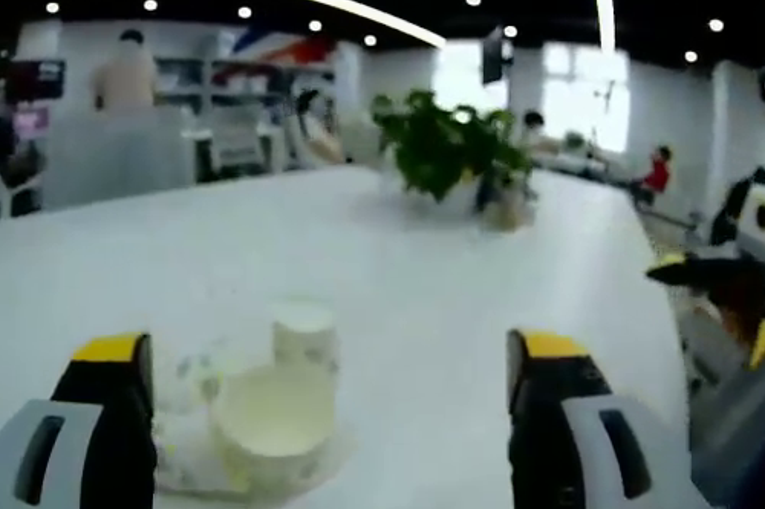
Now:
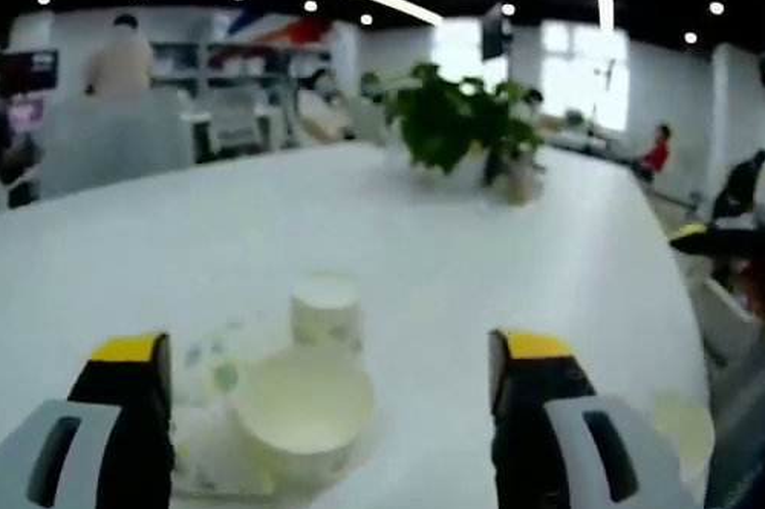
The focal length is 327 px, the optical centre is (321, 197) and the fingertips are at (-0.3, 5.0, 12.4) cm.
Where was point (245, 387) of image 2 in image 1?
[226, 397]
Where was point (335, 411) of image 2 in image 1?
[304, 422]
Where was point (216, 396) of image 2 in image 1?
[201, 405]
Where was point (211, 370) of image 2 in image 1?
[198, 382]
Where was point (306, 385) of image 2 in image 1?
[280, 399]
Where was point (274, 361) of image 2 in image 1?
[254, 375]
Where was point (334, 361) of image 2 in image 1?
[305, 377]
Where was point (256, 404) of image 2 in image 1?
[235, 413]
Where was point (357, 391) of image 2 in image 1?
[325, 406]
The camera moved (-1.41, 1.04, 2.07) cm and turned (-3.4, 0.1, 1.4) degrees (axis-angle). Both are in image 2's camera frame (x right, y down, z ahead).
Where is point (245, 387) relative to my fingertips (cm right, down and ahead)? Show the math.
Match in image 1: (226, 397)
Lens distortion: too large to triangulate
Depth: about 14.9 cm
Right of the camera: about -4.1 cm
Down from the camera: about 10.1 cm
Offset = (right, down, depth) - fingertips = (-4.1, 10.1, 14.9) - (-0.3, 5.0, 12.4) = (-3.8, 5.1, 2.5) cm
Between the fingers? no
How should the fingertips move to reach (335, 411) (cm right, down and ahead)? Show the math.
Match in image 1: (304, 422)
Lens distortion: too large to triangulate
Depth: about 13.6 cm
Right of the camera: about 0.7 cm
Down from the camera: about 10.6 cm
Offset = (right, down, depth) - fingertips = (0.7, 10.6, 13.6) - (-0.3, 5.0, 12.4) = (1.0, 5.6, 1.2) cm
Between the fingers? no
